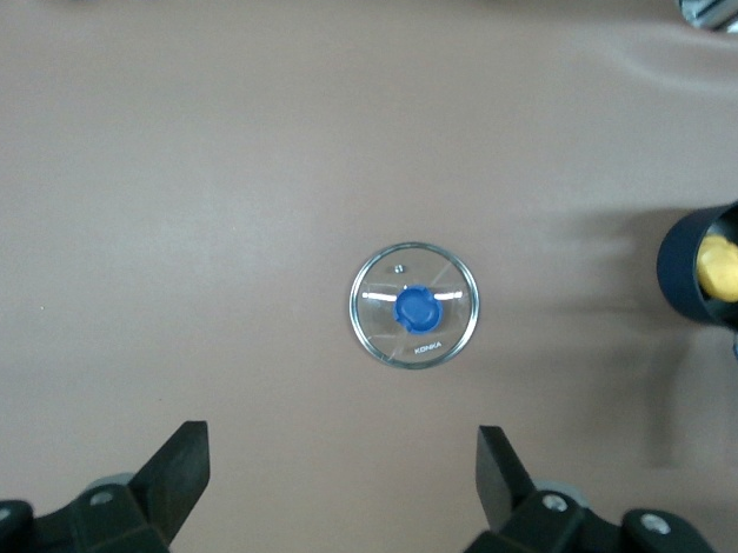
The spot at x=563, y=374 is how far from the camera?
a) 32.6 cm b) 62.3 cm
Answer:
b) 62.3 cm
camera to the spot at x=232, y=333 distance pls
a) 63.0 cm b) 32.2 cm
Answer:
a) 63.0 cm
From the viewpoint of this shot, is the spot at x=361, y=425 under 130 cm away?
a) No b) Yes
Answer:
b) Yes
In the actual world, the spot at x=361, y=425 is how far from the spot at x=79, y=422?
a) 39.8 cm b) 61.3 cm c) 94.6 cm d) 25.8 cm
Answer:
a) 39.8 cm
